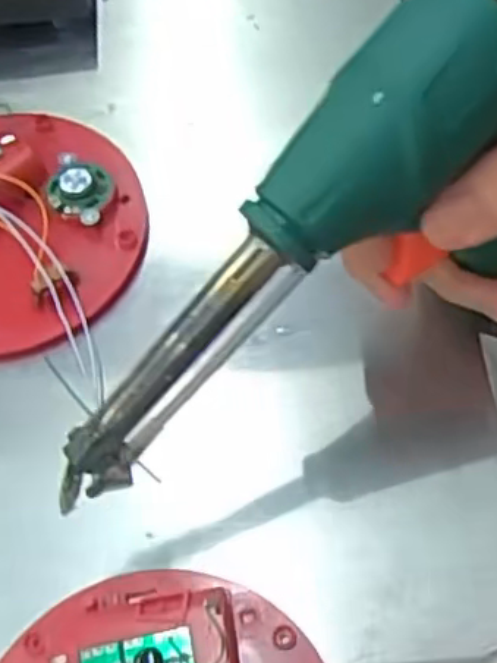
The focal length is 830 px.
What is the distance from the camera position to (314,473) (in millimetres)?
406

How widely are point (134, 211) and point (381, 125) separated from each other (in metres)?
0.172

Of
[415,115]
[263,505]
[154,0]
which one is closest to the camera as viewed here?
[415,115]

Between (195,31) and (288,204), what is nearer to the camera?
(288,204)

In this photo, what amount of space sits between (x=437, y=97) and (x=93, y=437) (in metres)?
0.133

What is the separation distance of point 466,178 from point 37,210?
0.643 feet

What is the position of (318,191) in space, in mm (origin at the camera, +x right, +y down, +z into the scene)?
(19, -37, 226)

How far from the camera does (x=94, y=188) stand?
37.2 centimetres

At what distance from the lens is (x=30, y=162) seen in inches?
14.64

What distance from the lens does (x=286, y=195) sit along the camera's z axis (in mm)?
228

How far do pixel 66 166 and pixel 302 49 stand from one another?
13.3 centimetres

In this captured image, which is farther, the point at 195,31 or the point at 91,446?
the point at 195,31

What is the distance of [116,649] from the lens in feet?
0.862

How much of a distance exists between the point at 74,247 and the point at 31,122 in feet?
0.247

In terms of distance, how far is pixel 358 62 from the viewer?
22.5cm

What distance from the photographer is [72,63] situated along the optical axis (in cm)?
45.2

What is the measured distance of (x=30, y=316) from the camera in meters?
0.353

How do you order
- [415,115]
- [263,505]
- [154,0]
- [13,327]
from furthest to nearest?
[154,0]
[263,505]
[13,327]
[415,115]

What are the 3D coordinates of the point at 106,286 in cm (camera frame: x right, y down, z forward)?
(-5.9, -1.8, 36.0)

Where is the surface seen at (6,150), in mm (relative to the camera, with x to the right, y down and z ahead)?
(-102, -76, 374)

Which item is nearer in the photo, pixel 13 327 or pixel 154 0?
pixel 13 327

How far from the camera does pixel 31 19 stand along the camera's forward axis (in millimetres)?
437

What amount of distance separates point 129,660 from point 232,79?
0.279m
